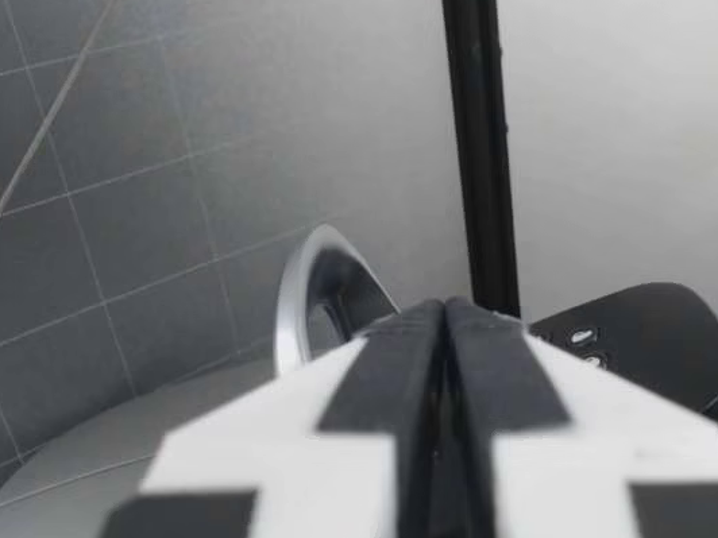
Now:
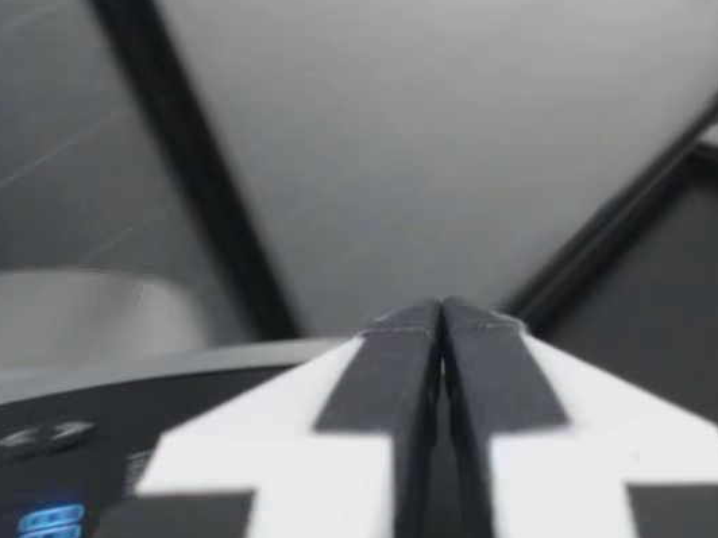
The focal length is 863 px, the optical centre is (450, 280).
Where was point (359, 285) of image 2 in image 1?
hidden
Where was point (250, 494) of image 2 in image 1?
on the gripper
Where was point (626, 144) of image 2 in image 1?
out of view
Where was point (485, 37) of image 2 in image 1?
[695, 239]
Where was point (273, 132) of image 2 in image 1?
[543, 286]
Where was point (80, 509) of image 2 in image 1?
hidden
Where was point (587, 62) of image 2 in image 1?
out of view
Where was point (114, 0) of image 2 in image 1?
[474, 174]
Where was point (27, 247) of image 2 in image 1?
hidden
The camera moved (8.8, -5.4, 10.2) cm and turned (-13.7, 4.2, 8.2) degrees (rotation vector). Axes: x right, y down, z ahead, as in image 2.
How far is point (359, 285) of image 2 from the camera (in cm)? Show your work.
Match in image 1: hidden, so can't triangulate
Estimated depth ≈ 47.6 cm
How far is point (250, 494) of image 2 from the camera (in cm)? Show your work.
Match in image 1: it moves with the camera, so can't triangulate
Estimated depth ≈ 6.0 cm
